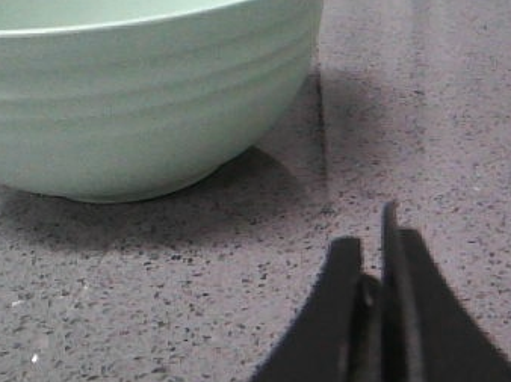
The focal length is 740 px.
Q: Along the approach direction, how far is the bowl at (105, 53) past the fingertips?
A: 135 mm
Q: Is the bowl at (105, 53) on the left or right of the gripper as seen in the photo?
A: left
